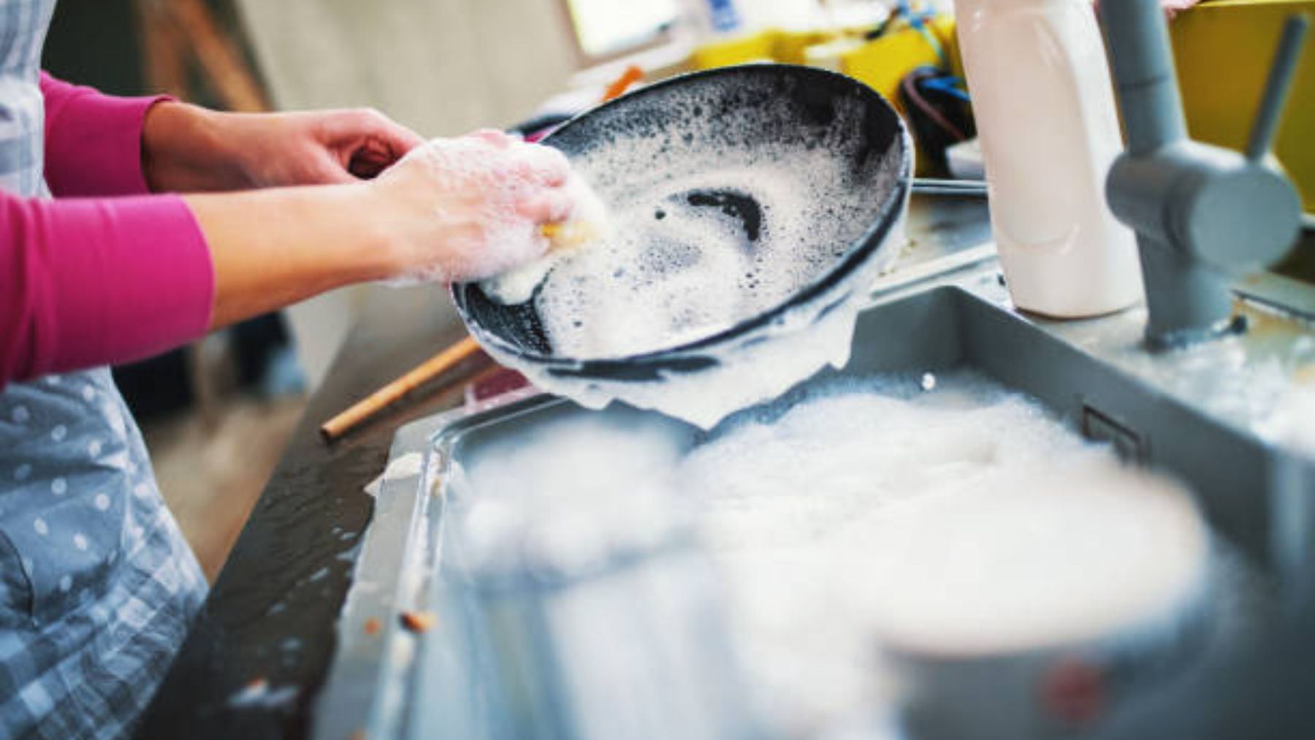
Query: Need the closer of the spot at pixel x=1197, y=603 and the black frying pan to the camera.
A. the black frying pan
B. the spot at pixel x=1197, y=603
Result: B. the spot at pixel x=1197, y=603
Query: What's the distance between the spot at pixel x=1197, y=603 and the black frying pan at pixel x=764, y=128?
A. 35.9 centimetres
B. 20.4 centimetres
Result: A. 35.9 centimetres
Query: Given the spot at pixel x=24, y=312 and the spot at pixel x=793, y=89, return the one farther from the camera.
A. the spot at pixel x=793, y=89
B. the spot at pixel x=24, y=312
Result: A. the spot at pixel x=793, y=89
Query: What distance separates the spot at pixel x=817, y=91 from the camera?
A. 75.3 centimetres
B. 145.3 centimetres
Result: A. 75.3 centimetres
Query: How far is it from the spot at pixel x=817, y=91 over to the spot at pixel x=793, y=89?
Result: 1.9 centimetres.
